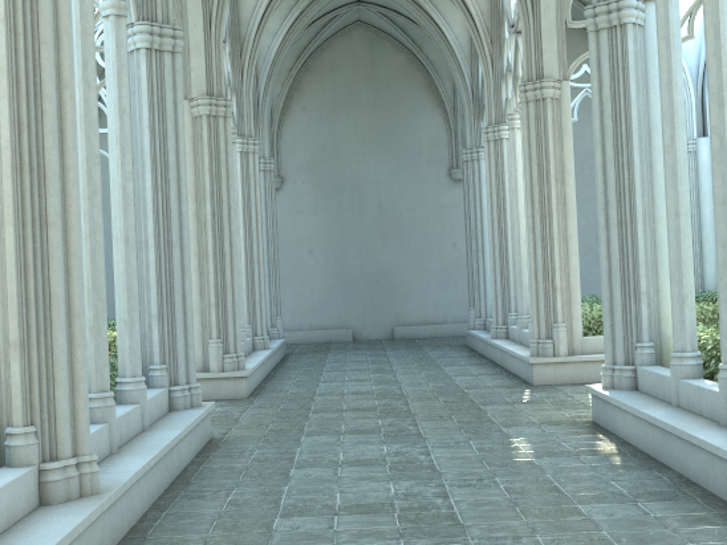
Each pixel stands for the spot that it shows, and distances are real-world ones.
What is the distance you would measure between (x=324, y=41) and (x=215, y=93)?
13.2 metres

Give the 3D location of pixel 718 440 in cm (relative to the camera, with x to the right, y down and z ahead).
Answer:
(233, 111, 783)

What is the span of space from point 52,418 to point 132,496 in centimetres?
119

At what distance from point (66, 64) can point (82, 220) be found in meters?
1.87

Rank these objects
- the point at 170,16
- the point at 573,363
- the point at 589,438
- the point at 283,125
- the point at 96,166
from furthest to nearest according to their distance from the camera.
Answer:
the point at 283,125 > the point at 573,363 > the point at 170,16 > the point at 589,438 > the point at 96,166

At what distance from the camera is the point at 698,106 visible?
24.7 m

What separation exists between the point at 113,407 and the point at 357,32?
21436 mm

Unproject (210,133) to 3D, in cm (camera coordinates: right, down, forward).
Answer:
(-207, -188, 1579)

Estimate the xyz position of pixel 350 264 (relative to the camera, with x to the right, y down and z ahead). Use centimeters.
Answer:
(-31, -20, 2867)

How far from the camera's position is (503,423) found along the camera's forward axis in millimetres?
11923

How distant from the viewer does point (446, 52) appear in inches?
947

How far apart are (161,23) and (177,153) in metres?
1.26

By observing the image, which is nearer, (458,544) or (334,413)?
(458,544)

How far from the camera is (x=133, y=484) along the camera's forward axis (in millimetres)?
7688

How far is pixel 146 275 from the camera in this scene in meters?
11.2

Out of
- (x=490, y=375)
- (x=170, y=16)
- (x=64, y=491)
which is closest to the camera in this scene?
(x=64, y=491)

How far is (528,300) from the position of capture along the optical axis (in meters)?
19.0

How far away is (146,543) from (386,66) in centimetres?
2268

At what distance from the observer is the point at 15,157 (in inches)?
257

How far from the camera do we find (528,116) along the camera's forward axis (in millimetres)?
16033

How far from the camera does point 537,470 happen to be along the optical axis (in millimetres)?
9098

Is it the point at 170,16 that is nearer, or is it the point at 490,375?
the point at 170,16
